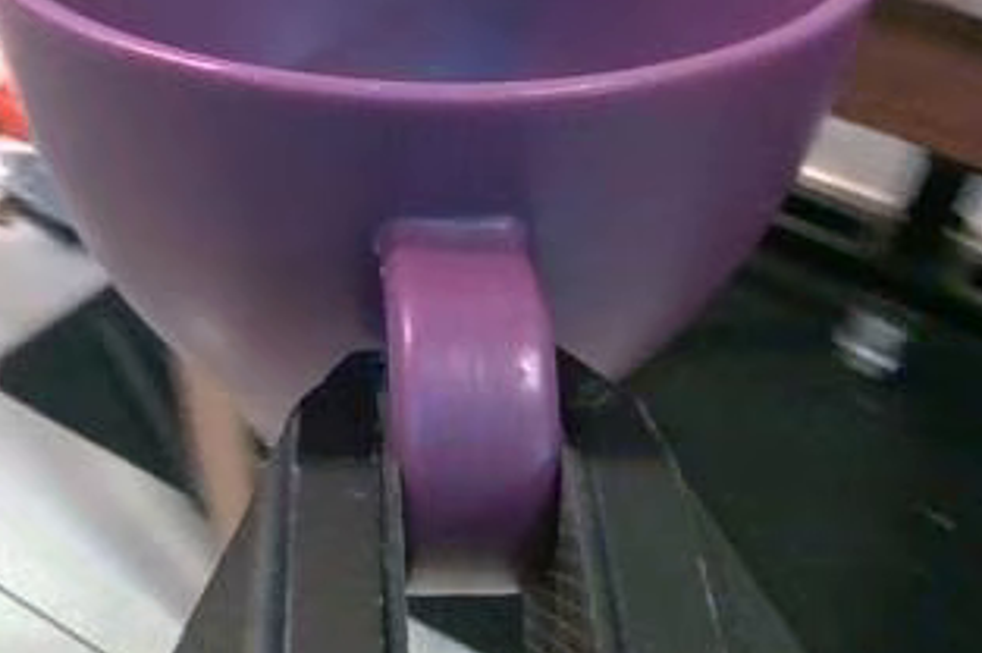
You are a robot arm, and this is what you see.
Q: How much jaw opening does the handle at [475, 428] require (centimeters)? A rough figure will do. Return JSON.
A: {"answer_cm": 1}
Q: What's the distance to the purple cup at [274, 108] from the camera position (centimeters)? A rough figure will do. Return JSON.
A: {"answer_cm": 10}
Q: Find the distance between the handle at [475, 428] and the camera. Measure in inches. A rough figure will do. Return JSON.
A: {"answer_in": 3}
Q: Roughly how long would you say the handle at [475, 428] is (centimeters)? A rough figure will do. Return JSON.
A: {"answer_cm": 3}
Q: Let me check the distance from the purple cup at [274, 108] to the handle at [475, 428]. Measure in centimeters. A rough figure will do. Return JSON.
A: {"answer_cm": 3}
